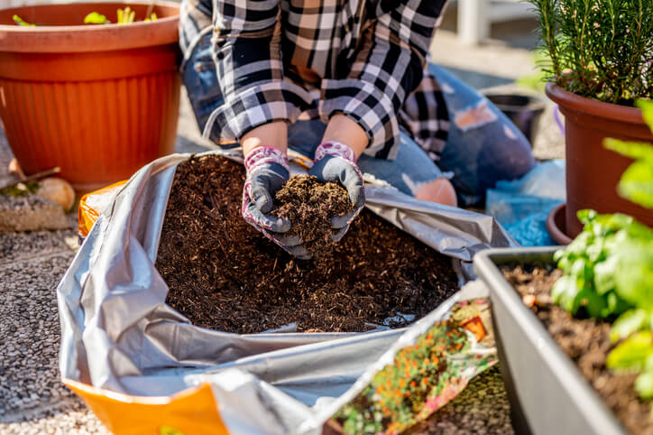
[request] At what distance from the camera does the gardening glove at 263,198 appear? Round it. Spell it out.
[reply] One hundred thirty-three centimetres
[request] depth from camera for the small black pot at 519,110
Round it. Spell it out.
[reply] Two hundred five centimetres
[request] I want to know how far the small black pot at 519,110 is from the gardening glove at 263,198. Round it. Spell it out.
[reply] Ninety-one centimetres
